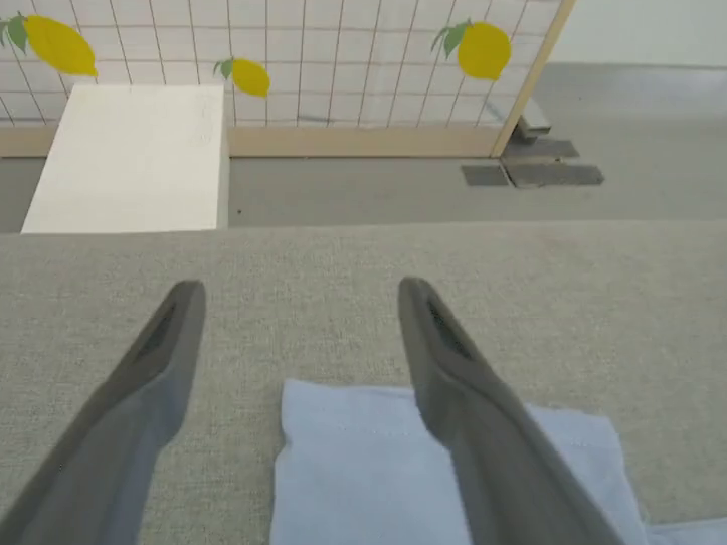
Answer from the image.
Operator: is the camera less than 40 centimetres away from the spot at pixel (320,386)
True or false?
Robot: True
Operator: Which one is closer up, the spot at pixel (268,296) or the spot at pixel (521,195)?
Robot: The spot at pixel (268,296)
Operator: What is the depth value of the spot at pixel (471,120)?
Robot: ~85 centimetres
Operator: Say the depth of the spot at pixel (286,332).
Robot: ~24 centimetres
